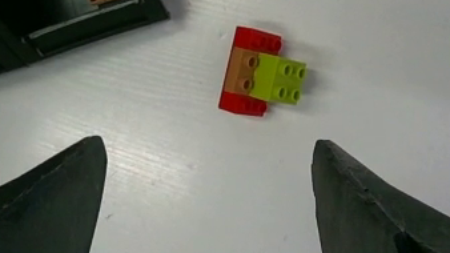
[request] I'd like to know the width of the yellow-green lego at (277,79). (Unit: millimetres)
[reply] Somewhere near 35 millimetres.
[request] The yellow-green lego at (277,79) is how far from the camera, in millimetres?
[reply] Depth: 363 millimetres.
